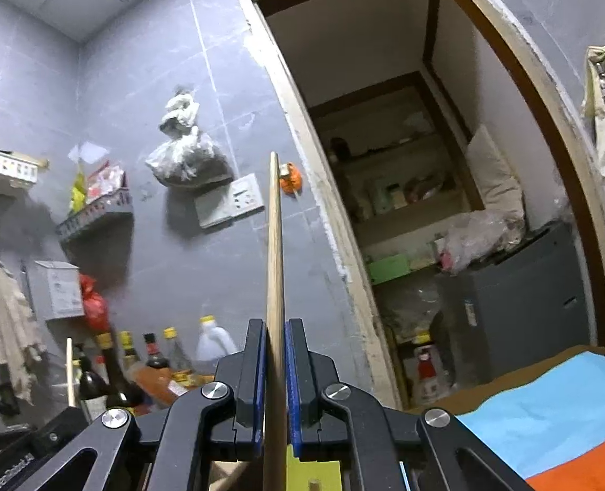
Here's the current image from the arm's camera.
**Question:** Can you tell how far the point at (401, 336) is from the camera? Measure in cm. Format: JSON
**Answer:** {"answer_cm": 183.7}

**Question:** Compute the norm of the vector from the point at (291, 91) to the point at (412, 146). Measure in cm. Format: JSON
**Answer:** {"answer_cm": 140.9}

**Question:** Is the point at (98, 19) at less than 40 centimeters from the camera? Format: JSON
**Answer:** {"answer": false}

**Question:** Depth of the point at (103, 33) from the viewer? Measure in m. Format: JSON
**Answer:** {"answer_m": 0.974}

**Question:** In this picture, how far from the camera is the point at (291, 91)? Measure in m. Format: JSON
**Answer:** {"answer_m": 0.763}

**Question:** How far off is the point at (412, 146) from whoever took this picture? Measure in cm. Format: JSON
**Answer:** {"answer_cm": 193.7}

